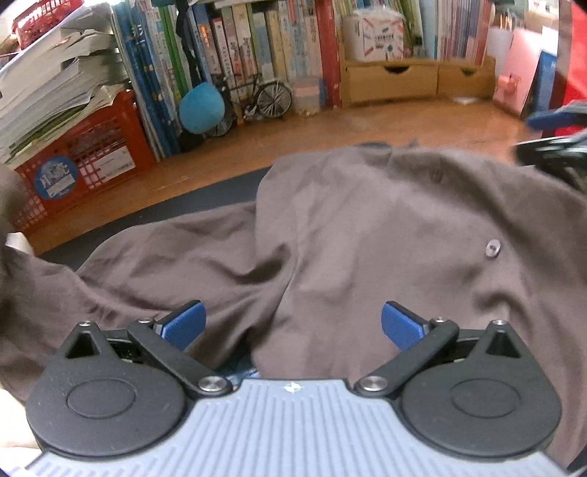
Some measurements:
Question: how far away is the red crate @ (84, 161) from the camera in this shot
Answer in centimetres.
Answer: Approx. 33.8 centimetres.

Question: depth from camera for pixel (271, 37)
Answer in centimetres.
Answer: Approx. 38.7 centimetres.

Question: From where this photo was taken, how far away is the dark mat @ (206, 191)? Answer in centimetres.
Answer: Approx. 31.4 centimetres.

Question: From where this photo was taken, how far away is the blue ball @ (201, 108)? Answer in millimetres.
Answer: Approx. 366 millimetres.

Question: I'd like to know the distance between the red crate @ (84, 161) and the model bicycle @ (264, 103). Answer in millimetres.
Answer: Approx. 327 millimetres.

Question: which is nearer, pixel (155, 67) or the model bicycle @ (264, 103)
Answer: Pixel (155, 67).

